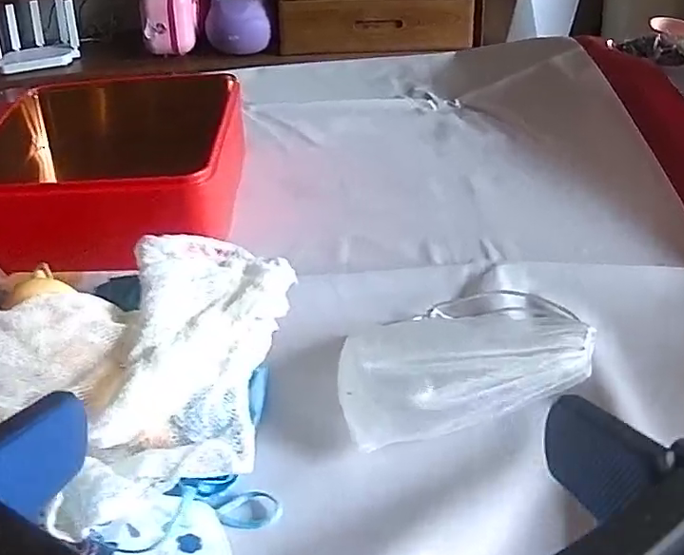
Prompt: Camera-to-point at column 645, row 198 range? Tell me briefly.
Response: 18.2 in from the camera.

Prompt: How far from the camera would you say the white pleated face mask near column 458, row 365 is? Tell me briefly.
Response: Roughly 12.7 in from the viewpoint.

Prompt: Is the point at column 506, row 38 or the point at column 566, row 258 the nearer one? Tell me briefly.
Response: That's the point at column 566, row 258.

